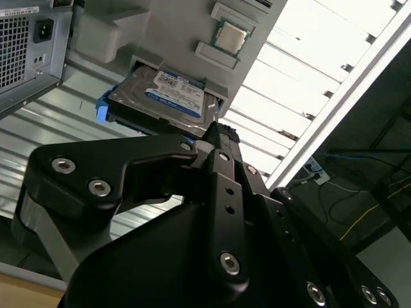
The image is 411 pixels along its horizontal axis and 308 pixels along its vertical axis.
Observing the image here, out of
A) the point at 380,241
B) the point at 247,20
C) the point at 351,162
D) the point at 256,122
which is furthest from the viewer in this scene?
the point at 380,241

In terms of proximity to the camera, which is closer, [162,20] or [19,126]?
[162,20]

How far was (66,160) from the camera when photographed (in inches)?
2.97

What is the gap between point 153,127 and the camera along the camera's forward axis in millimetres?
222

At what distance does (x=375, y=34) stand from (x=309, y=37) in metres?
0.080

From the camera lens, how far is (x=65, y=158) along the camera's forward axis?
7.6cm

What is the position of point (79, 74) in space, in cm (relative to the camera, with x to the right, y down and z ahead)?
(-17.6, -11.0, 35.7)

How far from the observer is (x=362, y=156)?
4.237 ft

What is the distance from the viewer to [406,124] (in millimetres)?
1217

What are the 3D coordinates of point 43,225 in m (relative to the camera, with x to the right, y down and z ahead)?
(-0.045, 0.021, 0.071)

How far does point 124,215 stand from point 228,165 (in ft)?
1.447

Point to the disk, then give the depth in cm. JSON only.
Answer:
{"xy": [170, 96], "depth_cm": 26.2}

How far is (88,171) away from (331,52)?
350 mm

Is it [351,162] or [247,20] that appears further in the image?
[351,162]

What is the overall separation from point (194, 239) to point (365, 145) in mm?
1474

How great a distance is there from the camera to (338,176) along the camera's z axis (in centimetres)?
141.3

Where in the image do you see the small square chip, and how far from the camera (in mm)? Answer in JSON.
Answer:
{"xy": [229, 37], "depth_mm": 307}

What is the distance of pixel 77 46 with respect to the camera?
0.646ft

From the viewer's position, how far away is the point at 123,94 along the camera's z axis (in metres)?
0.222
